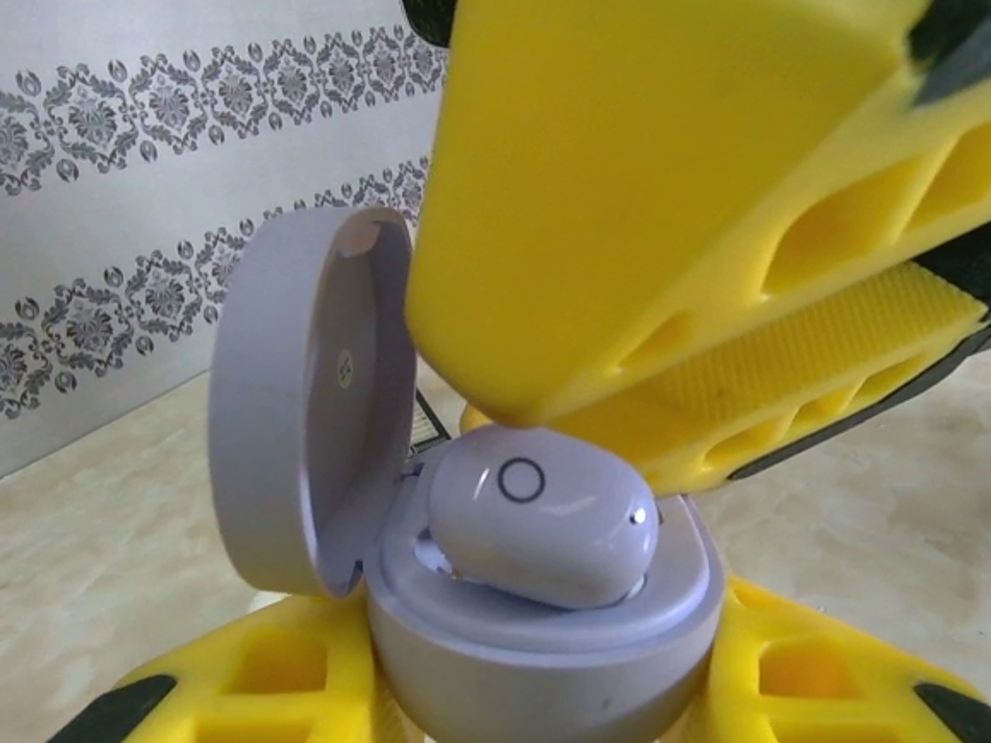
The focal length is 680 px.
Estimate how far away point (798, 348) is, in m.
0.07
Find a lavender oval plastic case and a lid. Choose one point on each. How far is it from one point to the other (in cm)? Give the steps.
Lavender oval plastic case: pixel (516, 682), depth: about 5.7 cm
Lid: pixel (286, 302), depth: about 5.5 cm
Gap in the image plane: about 3.7 cm
Depth gap = 5.7 - 5.5 = 0.2 cm
Straight-line distance = sqrt(gap in the image plane^2 + depth gap^2) = sqrt(3.7^2 + 0.2^2) = 3.7 cm
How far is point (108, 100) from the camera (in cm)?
46.9
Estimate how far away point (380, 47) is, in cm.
67.4
